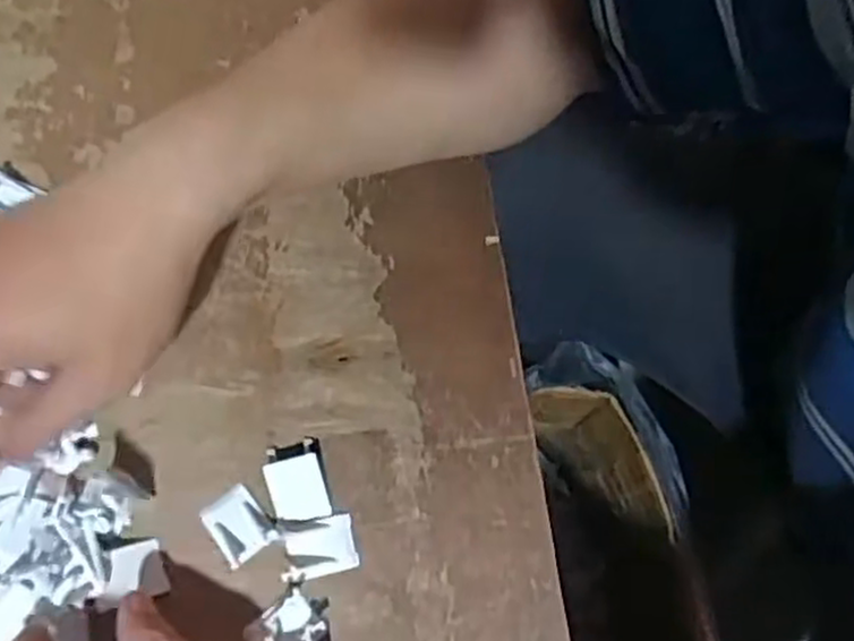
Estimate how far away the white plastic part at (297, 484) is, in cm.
36.5
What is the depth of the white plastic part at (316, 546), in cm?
36.1
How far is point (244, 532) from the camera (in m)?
0.360
